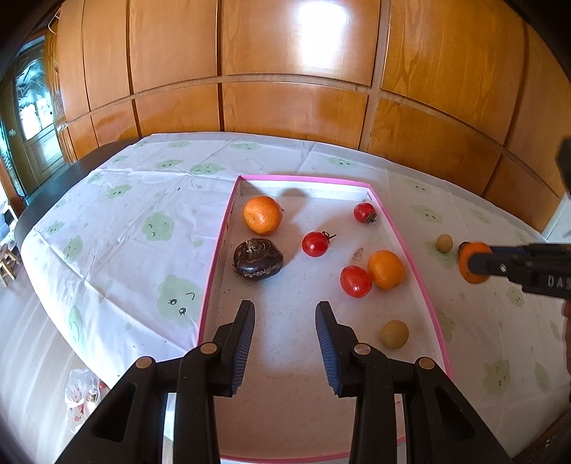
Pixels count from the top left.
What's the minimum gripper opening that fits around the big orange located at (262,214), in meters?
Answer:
0.042 meters
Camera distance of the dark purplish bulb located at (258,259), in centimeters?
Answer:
18.7 centimeters
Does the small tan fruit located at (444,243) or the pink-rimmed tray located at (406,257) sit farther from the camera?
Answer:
the small tan fruit
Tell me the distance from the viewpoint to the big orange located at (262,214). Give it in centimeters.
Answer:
21.8 centimeters
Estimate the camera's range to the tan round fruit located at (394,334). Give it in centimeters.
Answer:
15.1 centimeters
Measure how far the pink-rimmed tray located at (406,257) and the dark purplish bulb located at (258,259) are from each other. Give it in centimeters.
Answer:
14.9 centimeters
